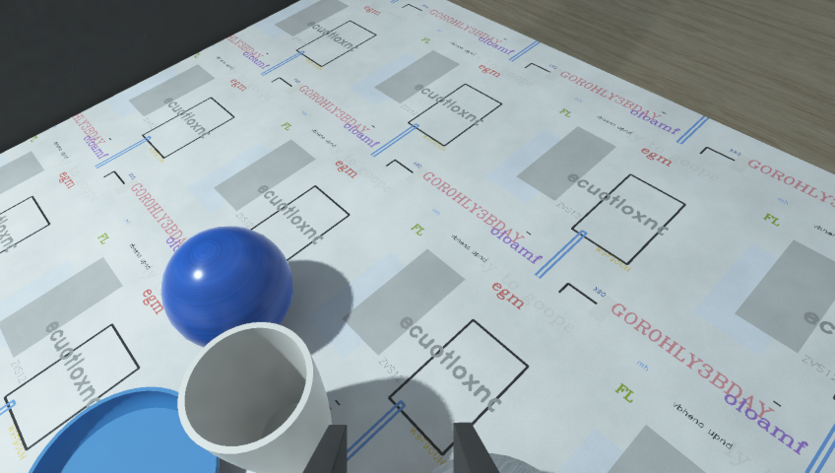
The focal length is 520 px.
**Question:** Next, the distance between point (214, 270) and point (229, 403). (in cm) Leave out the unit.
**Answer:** 6.8

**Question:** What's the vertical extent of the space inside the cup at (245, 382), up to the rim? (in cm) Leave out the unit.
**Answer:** 7.4

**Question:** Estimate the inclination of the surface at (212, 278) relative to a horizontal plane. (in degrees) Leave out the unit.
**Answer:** 25

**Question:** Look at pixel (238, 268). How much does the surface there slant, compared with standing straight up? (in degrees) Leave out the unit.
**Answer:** 55

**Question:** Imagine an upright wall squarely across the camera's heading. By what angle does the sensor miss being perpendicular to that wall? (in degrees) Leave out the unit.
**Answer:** 38

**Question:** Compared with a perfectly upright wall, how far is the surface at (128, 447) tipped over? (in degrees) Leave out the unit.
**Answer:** 90

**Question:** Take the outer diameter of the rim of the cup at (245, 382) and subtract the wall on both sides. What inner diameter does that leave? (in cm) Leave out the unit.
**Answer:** 5.2

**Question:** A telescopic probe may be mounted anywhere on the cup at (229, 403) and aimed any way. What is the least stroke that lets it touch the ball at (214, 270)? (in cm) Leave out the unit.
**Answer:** 2.5

